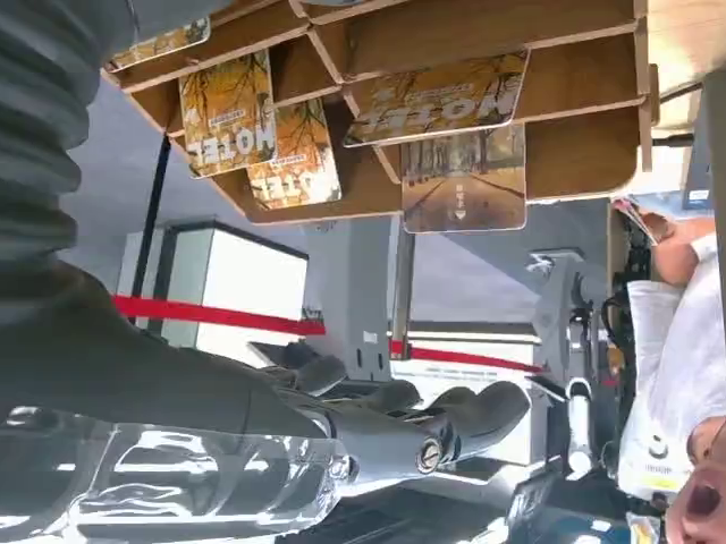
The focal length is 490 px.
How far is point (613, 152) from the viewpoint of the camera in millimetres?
176

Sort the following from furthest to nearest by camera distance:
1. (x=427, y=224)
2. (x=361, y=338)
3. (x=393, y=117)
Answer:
(x=361, y=338) > (x=427, y=224) > (x=393, y=117)

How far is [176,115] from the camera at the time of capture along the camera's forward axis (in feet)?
0.77

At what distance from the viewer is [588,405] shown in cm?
193.8

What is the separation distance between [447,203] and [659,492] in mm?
2033

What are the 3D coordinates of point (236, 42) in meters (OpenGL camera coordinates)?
(-0.045, 0.083, -0.182)

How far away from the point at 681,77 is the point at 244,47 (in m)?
0.30

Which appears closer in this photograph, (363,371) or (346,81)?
(346,81)

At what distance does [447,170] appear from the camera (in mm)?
204

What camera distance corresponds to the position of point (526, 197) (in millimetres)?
191

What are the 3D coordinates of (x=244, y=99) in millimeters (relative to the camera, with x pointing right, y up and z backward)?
(-48, 71, -205)

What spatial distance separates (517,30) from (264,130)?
0.10 metres

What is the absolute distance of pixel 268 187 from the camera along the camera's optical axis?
253 mm

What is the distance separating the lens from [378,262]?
1462 mm

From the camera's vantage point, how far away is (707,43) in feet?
0.93

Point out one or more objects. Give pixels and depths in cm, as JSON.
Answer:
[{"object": "cards", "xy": [435, 101], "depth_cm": 15.6}]

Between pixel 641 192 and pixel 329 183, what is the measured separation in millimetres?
398
